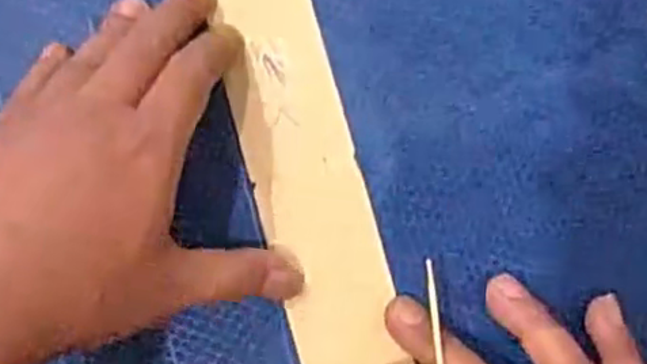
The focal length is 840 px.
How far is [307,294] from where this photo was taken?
0.357 m

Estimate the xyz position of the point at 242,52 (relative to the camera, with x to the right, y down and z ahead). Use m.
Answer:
(-0.036, -0.056, 0.363)

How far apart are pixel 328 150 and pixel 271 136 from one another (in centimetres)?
2.5

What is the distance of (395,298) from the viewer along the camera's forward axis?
348mm

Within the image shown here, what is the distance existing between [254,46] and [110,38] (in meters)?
0.064

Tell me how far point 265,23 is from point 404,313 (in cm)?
13.6

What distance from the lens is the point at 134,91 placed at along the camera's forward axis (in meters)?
0.307

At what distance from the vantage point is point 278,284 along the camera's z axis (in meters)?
0.348

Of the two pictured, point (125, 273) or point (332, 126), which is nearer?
point (125, 273)

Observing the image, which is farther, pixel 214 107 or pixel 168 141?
pixel 214 107

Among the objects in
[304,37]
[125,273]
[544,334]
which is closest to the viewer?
[125,273]

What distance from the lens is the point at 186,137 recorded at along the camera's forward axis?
312 millimetres

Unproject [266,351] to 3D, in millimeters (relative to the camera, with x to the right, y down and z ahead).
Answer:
(-25, 71, 356)

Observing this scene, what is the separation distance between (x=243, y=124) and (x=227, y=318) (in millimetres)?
83

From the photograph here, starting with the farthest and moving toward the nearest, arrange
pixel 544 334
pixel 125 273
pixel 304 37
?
1. pixel 304 37
2. pixel 544 334
3. pixel 125 273

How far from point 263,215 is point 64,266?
0.366ft

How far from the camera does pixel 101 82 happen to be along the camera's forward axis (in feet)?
0.998

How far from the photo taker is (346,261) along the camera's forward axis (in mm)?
357

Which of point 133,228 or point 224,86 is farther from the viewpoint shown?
point 224,86

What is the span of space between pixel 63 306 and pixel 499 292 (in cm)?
17.2

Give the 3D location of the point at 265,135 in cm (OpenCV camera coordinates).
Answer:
(-2.6, -2.0, 36.1)

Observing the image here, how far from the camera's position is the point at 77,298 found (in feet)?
0.876

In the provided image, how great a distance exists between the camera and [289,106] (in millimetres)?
362
